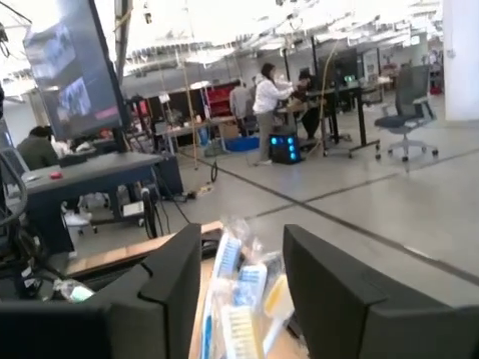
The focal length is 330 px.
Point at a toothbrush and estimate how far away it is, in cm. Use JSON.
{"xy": [242, 335], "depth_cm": 15.7}
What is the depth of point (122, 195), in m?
3.67
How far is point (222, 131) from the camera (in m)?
5.89
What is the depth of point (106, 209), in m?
3.78
